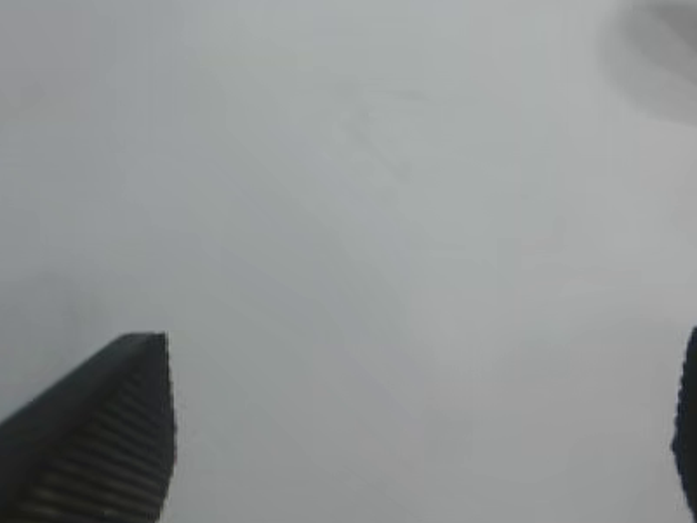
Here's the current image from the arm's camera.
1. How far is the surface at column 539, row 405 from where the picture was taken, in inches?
Its depth is about 14.4 in.
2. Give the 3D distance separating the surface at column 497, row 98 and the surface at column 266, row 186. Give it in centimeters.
approx 12.9 cm
